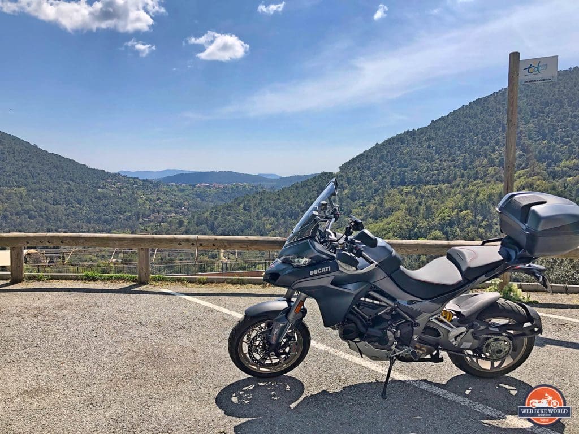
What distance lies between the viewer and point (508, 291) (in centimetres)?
561

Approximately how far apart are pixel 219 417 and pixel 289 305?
980mm

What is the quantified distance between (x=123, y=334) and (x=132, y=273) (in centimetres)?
346

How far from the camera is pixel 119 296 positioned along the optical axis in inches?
236

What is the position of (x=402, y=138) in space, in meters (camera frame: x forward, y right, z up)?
(63.75, 18.50, 12.84)

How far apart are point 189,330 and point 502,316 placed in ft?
10.9

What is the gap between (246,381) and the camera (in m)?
3.36

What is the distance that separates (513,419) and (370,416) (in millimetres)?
1047

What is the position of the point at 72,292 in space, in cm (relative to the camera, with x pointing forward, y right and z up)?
(618, -344, -120)

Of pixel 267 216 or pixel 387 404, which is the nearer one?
pixel 387 404

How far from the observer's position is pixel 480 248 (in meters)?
3.35

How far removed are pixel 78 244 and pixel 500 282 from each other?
22.9 ft

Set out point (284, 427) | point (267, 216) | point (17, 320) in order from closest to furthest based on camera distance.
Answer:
1. point (284, 427)
2. point (17, 320)
3. point (267, 216)

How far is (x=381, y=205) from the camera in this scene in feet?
109

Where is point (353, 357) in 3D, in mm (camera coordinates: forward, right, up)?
(3867, 638, -1403)

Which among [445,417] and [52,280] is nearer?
[445,417]

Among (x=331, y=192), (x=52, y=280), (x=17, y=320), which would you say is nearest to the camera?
(x=331, y=192)

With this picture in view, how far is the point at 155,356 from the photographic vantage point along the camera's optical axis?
3893 millimetres

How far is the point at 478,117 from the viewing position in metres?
53.0

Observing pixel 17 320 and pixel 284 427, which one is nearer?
pixel 284 427

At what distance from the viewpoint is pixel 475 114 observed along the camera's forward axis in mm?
54281

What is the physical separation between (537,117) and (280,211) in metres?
27.9

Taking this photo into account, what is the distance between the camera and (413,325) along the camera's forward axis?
10.3 ft
